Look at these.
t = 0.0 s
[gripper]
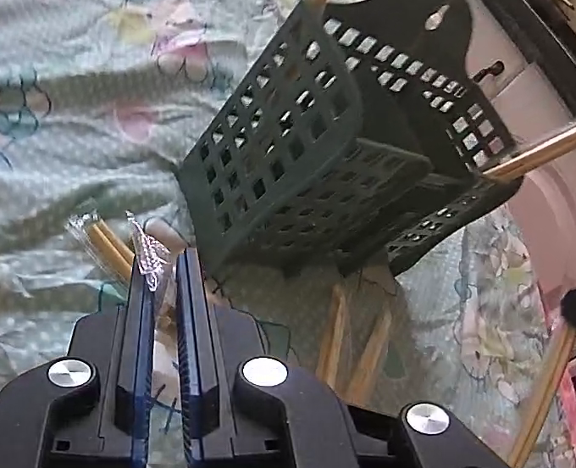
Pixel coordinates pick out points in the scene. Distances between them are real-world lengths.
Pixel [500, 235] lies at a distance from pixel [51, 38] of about 47.1 centimetres.
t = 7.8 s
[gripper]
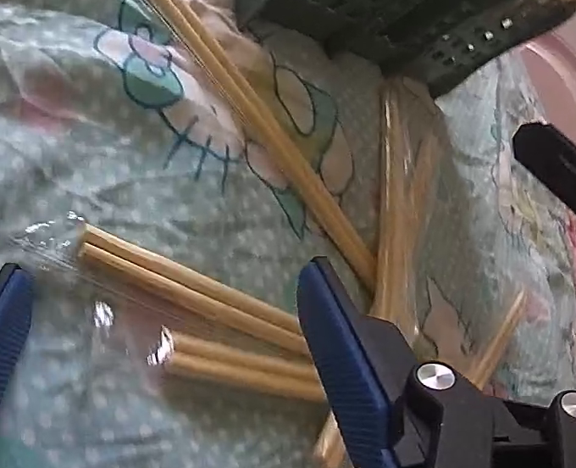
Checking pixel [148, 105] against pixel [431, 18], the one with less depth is pixel [148, 105].
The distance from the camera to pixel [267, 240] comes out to 17.0 centimetres.
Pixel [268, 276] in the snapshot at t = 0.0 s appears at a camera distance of 28.2 centimetres.
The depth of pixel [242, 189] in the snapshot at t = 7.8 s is 16.8 centimetres.
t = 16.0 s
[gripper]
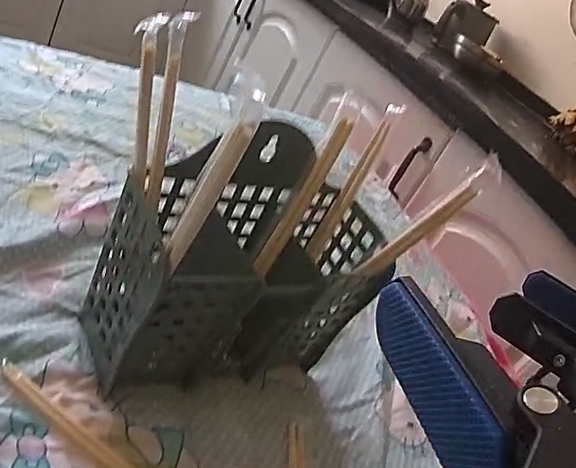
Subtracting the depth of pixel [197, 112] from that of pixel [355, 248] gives -27.1 centimetres.
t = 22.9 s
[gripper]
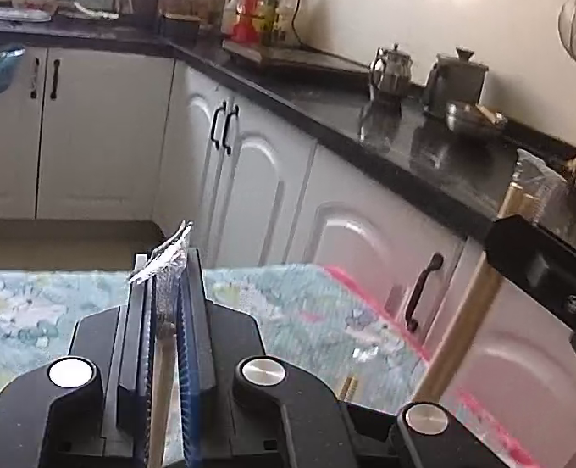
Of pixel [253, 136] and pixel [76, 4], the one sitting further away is pixel [76, 4].
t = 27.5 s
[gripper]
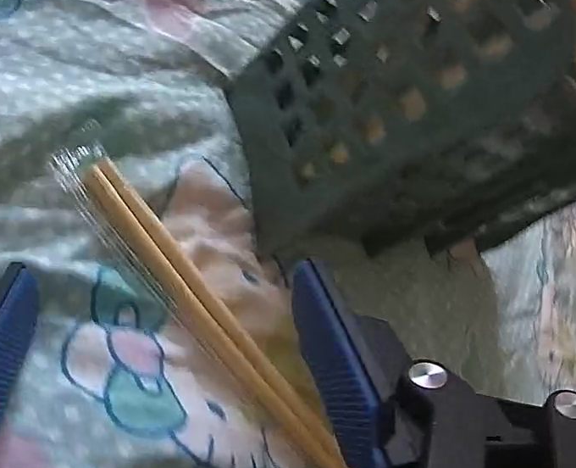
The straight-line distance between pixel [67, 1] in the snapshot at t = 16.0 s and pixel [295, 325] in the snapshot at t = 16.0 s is 154.6 centimetres.
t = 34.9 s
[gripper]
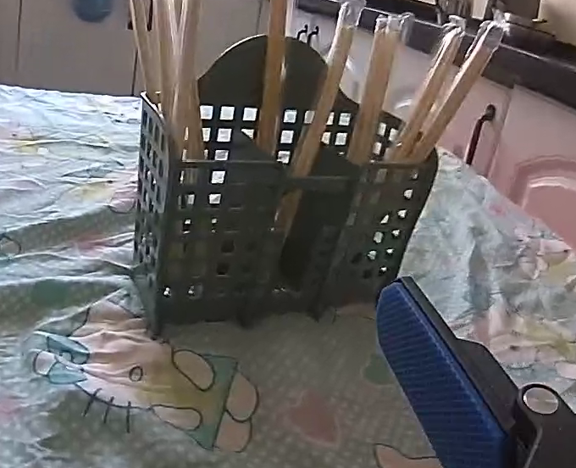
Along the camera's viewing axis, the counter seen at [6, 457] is 18.4 centimetres out.
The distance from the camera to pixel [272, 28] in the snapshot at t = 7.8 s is 21.6 centimetres.
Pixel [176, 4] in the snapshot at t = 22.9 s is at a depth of 188.4 centimetres.
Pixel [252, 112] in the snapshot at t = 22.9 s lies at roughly 117.6 centimetres from the camera.
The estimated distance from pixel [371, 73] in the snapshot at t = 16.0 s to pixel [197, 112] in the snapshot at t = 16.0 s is 40.9 centimetres.
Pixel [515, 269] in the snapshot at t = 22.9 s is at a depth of 15.7 centimetres.
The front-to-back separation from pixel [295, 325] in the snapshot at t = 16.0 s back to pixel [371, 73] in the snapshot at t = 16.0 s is 57.5 centimetres.
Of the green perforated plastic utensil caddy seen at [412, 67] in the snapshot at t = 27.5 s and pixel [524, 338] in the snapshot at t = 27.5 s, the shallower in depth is the green perforated plastic utensil caddy seen at [412, 67] in the snapshot at t = 27.5 s.
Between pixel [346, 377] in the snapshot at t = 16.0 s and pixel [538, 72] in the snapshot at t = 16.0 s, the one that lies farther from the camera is pixel [538, 72] in the snapshot at t = 16.0 s.
